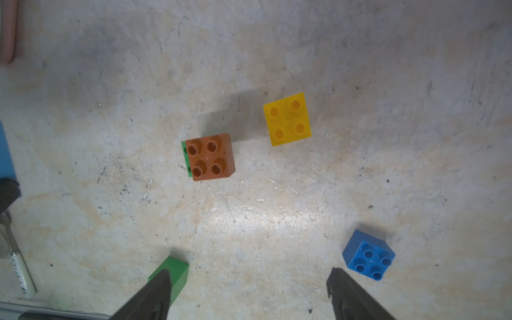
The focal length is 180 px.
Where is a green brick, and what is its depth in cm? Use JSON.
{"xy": [176, 267], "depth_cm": 23.3}
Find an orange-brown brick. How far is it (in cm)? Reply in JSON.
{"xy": [208, 150], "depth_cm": 13.5}
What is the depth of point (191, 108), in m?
0.195
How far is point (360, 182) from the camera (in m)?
0.175
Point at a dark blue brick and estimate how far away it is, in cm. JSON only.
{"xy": [368, 256], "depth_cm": 16.7}
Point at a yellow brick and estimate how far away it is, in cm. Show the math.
Location: (287, 117)
Edge pixels: (267, 124), (307, 114)
Apparent size = sqrt((307 - 267)^2 + (124 - 114)^2) = 41 px
Physical size ≈ 3.2 cm
Depth = focal length * physical size / apparent size = 180 * 3.2 / 41 = 14.0 cm
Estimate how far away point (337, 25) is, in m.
0.152
